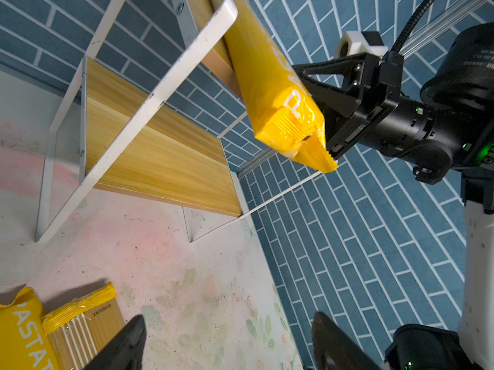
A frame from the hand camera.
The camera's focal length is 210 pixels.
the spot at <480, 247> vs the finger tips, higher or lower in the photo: higher
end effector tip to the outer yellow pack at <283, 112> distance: 11.4 cm
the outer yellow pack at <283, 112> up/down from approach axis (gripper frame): 7.6 cm up
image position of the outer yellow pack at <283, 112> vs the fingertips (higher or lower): higher
